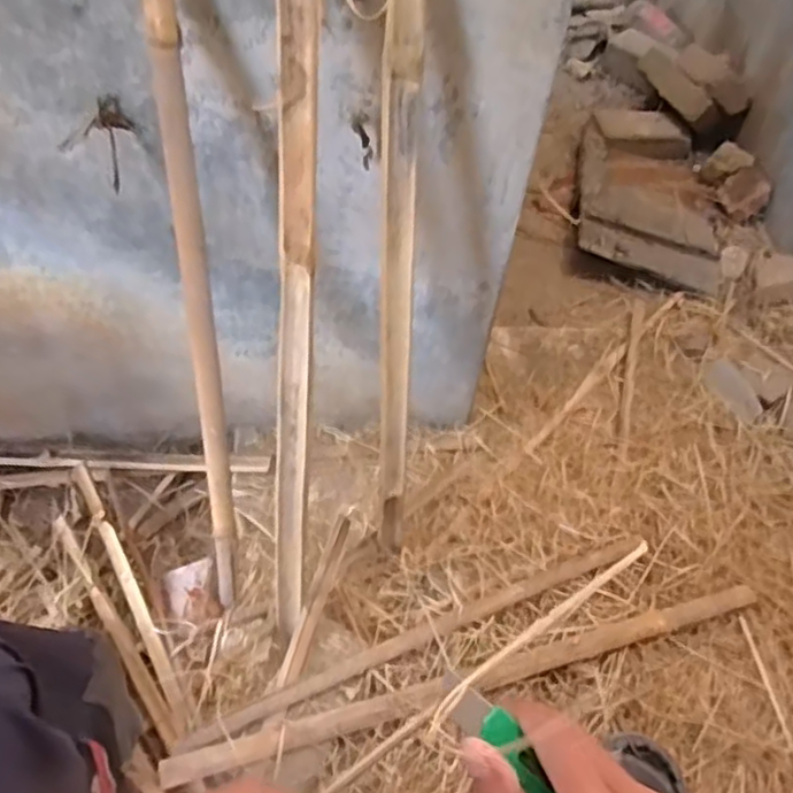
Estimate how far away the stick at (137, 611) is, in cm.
99.3
